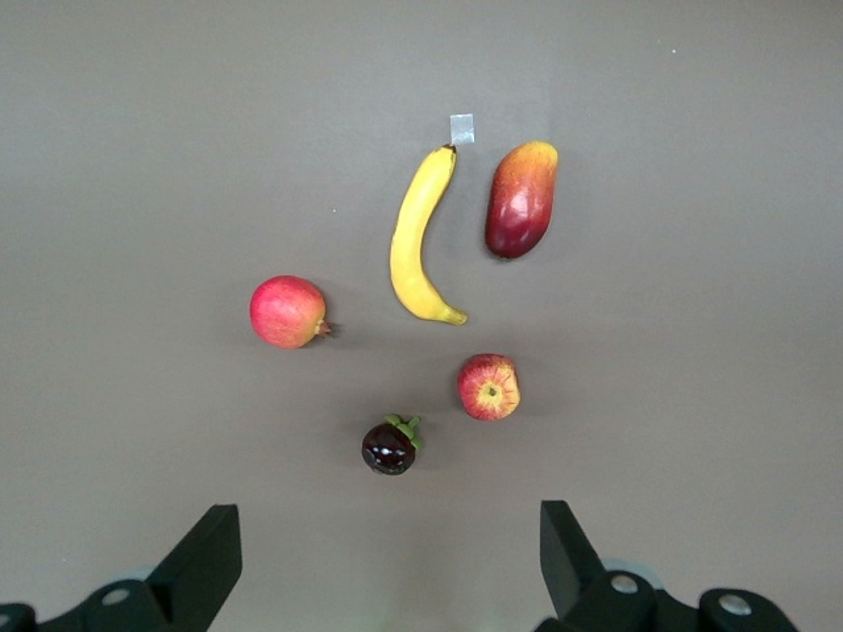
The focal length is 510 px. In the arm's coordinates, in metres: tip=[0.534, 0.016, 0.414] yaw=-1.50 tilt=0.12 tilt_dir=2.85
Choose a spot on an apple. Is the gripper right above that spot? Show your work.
Apple: at (488, 382)
Where the gripper would land: (431, 305)
Error right in the picture ≈ 0.058 m
Error up in the picture ≈ -0.075 m
Picture right, in the arm's axes = (cos(yaw), sin(yaw)) = (cos(-1.50), sin(-1.50)) = (0.071, -0.997)
Picture up, in the arm's axes = (-sin(yaw), cos(yaw)) = (0.997, 0.071)
Move = error right × picture right + error up × picture up = 0.058 × (0.071, -0.997) + (-0.075) × (0.997, 0.071) = (-0.071, -0.063) m
Goal = tip + move = (0.534, 0.016) + (-0.071, -0.063) = (0.463, -0.047) m
Length of the move = √((-0.071)² + (-0.063)²) = 0.095 m
Lined up (within 0.02 m)? 0.095 ≥ 0.02, so no
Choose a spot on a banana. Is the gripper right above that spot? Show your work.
Banana: at (416, 292)
Where the gripper would land: (431, 305)
Error right in the picture ≈ -0.015 m
Error up in the picture ≈ 0.015 m
Picture right, in the arm's axes = (cos(yaw), sin(yaw)) = (cos(-1.50), sin(-1.50)) = (0.071, -0.997)
Picture up, in the arm's axes = (-sin(yaw), cos(yaw)) = (0.997, 0.071)
Move = error right × picture right + error up × picture up = -0.015 × (0.071, -0.997) + 0.015 × (0.997, 0.071) = (0.014, 0.016) m
Goal = tip + move = (0.534, 0.016) + (0.014, 0.016) = (0.548, 0.032) m
Length of the move = √(0.014² + 0.016²) = 0.021 m
Lined up (within 0.02 m)? 0.021 ≥ 0.02, so no
